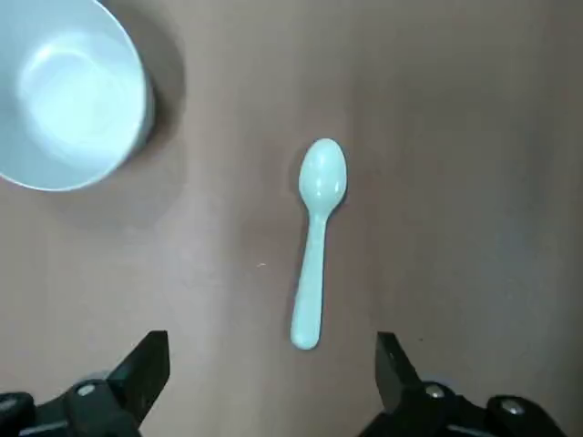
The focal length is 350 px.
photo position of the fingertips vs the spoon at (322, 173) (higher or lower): lower
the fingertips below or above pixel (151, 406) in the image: above
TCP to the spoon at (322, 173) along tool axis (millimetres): 120
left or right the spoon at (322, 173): right
